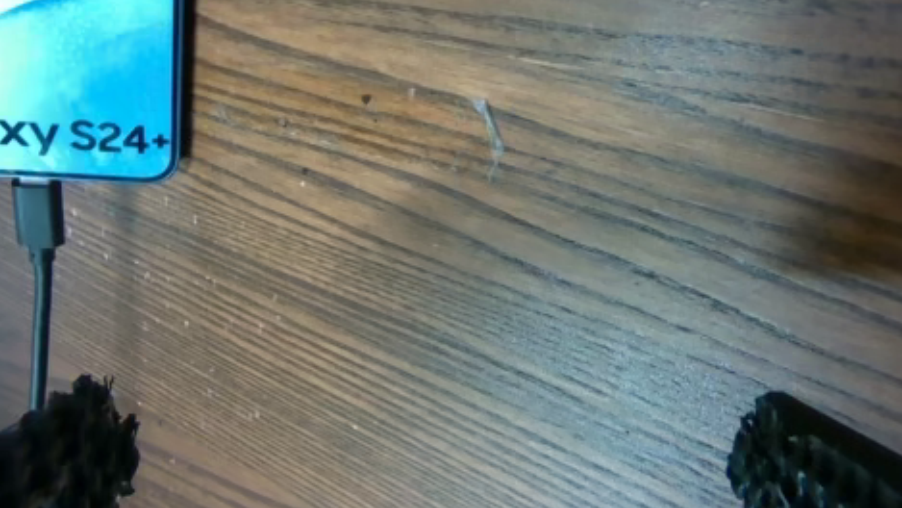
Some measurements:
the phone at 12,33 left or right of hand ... left
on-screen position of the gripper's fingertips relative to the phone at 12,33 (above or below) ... below
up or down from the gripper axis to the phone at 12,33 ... up
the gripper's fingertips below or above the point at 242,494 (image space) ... above
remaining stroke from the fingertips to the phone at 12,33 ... 3.8 inches
